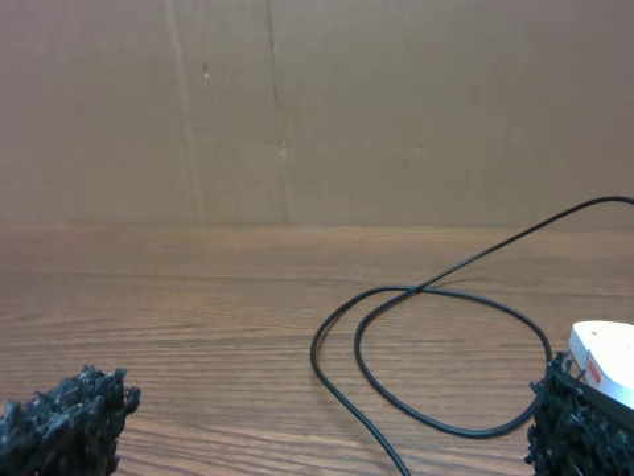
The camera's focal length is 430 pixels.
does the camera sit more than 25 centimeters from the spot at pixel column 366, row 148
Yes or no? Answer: Yes.
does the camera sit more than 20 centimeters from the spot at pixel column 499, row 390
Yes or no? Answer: Yes.
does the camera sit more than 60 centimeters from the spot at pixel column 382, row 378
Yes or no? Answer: No.
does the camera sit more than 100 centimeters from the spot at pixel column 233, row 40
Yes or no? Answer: No.
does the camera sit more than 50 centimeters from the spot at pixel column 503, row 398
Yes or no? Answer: No.
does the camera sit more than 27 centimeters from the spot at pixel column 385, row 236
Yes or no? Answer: Yes.
